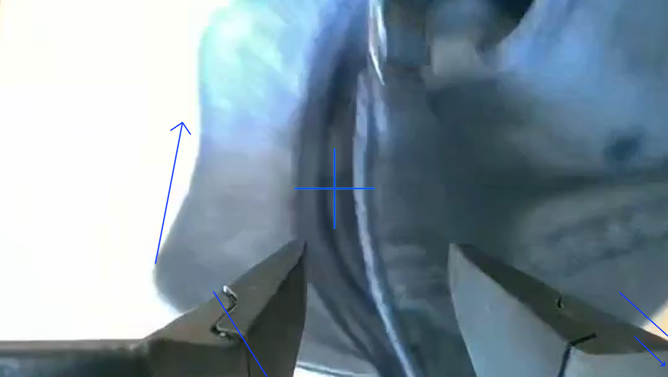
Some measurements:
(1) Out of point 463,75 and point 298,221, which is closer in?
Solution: Looks like point 463,75.
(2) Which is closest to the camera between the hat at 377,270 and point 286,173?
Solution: The closer one is the hat at 377,270.
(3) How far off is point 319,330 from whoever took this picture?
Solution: About 184 mm from the camera.
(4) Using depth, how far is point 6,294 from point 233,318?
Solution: I'd say 330 mm.
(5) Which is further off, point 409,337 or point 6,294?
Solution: Point 6,294 is further away.
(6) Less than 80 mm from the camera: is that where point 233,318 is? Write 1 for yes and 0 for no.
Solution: 1
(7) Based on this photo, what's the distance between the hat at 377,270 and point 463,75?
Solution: That's roughly 93 mm.
